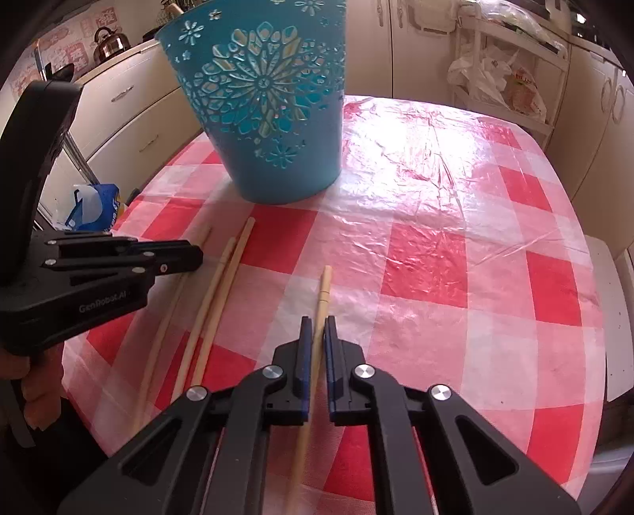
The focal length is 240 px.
(1) Can you tell how far point column 274, row 113 is from the camera in cm? A rough figure will do.
Solution: Approx. 12 cm
(2) I'd like to know which is nearer the camera: point column 364, row 292 or point column 305, row 194.
Solution: Point column 364, row 292
(3) I want to know how far point column 206, row 312 is from the camera. (Unit: cm) A rough figure will do.
Solution: Approx. 14 cm
(4) Depth estimate for point column 268, row 335, please. (Unit: cm) A rough figure will do.
Solution: Approx. 13 cm
(5) How far apart, point to point, are point column 305, row 194 and point column 274, row 113 in cm? A rough figure will do.
Solution: Approx. 7 cm
(6) For the log: distance between point column 390, row 247 and point column 334, row 88 in cm? A rough figure will do.
Solution: Approx. 11 cm
